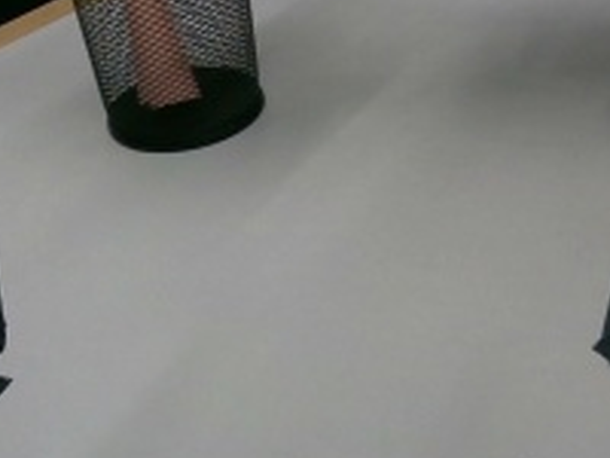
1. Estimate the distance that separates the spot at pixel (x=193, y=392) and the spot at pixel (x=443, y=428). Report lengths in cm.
7.5cm
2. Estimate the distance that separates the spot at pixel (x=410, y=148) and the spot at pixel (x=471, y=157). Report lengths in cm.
2.7cm
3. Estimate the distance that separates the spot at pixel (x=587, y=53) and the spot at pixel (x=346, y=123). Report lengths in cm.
14.2cm
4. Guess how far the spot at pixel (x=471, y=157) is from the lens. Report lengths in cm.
About 29.7cm.
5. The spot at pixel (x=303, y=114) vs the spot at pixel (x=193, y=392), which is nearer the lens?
It's the spot at pixel (x=193, y=392).
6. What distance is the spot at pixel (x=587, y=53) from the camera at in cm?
Looks like 36.8cm.
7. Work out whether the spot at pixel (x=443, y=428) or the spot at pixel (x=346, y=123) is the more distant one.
The spot at pixel (x=346, y=123) is the farther one.
